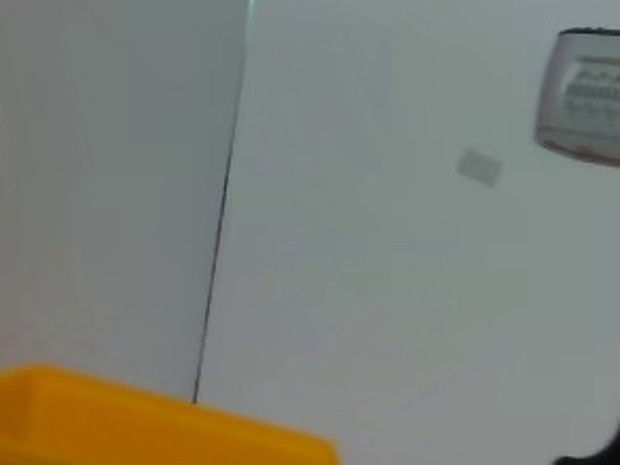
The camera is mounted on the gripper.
Of the spot at pixel (128, 115) and the spot at pixel (233, 144), the camera is farther from the spot at pixel (233, 144).
From the viewpoint of this photo, the spot at pixel (128, 309) is 89.3 centimetres away.
A string stretched from the spot at pixel (415, 75) to the spot at pixel (517, 68) would measure 7.4 centimetres.
The straight-line distance between the spot at pixel (614, 277) and the spot at pixel (233, 144) is 30.0 centimetres.
From the spot at pixel (153, 117) to the spot at pixel (128, 309) it is 13.5 centimetres.
The scene depth at the spot at pixel (517, 68) is 93.7 centimetres.
The distance between the lens and the spot at pixel (415, 75) is 95.8 centimetres.
